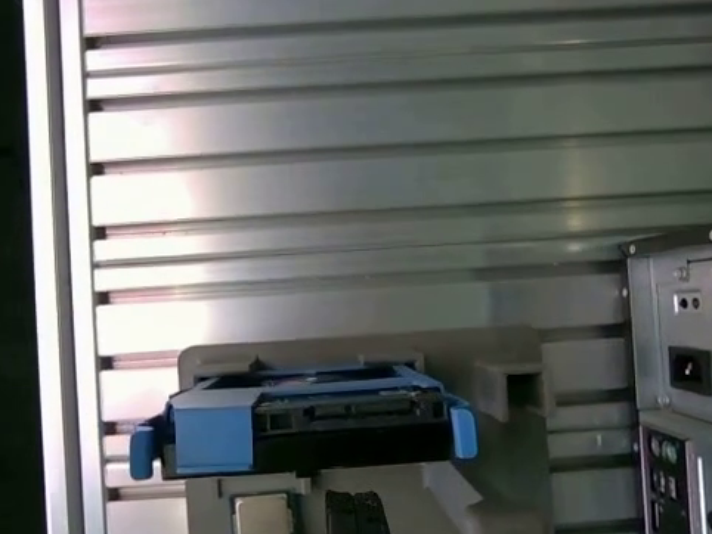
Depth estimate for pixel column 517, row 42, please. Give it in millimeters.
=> About 373 mm
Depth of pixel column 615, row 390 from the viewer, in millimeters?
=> About 366 mm
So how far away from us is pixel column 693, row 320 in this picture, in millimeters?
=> About 323 mm
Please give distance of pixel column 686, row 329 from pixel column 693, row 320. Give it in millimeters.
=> About 9 mm
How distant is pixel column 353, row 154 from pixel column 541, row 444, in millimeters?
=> About 209 mm
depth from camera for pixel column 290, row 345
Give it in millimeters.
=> About 347 mm
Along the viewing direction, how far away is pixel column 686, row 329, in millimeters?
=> About 330 mm
